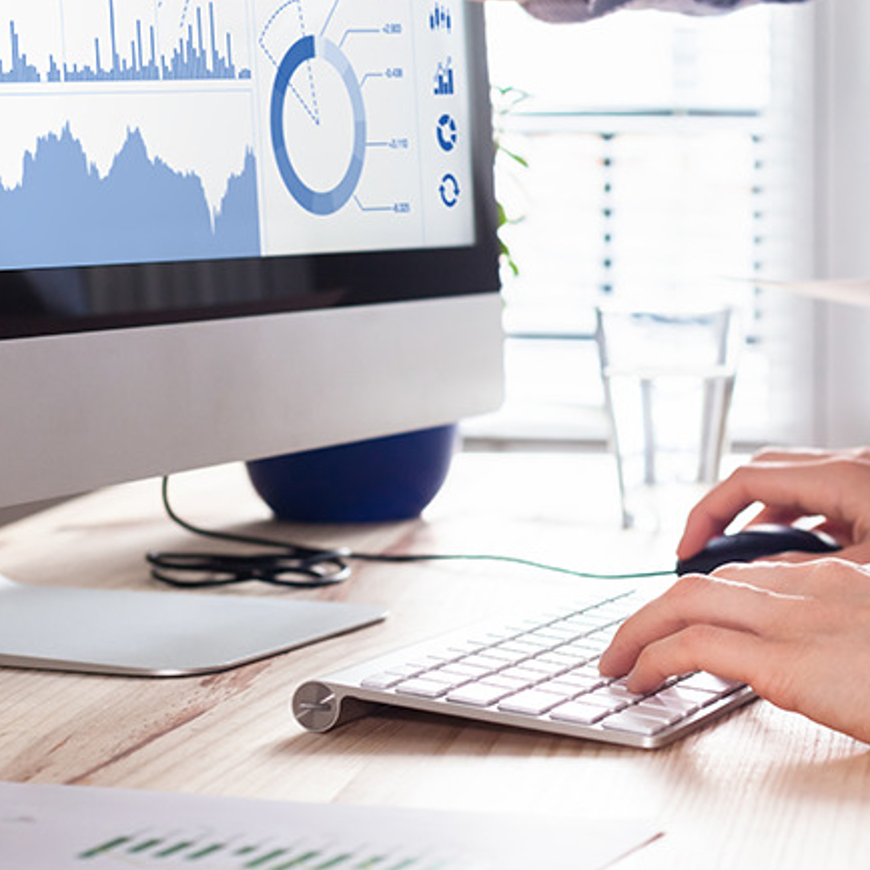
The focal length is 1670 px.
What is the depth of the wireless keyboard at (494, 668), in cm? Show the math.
Edge pixels: (291, 708), (754, 697)
True size ≈ 20.3 cm
Size in pixels = √((754 - 291)² + (708 - 697)²) = 463 px
Distance from the camera = focal length × true size / size in pixels = 1670 × 20.3 / 463 = 73.2 cm
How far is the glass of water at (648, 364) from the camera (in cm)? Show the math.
Edge pixels: (629, 308), (629, 528)
True size ≈ 17.7 cm
Size in pixels = 528 - 308 = 220 px
Distance from the camera = focal length × true size / size in pixels = 1670 × 17.7 / 220 = 134.4 cm
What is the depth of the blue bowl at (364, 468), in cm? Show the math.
Edge pixels: (250, 482), (456, 444)
True size ≈ 16.9 cm
Size in pixels = √((456 - 250)² + (482 - 444)²) = 209 px
Distance from the camera = focal length × true size / size in pixels = 1670 × 16.9 / 209 = 135.0 cm
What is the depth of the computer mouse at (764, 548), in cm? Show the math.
Edge pixels: (675, 568), (835, 542)
True size ≈ 9.5 cm
Size in pixels = √((835 - 675)² + (568 - 542)²) = 162 px
Distance from the camera = focal length × true size / size in pixels = 1670 × 9.5 / 162 = 97.9 cm
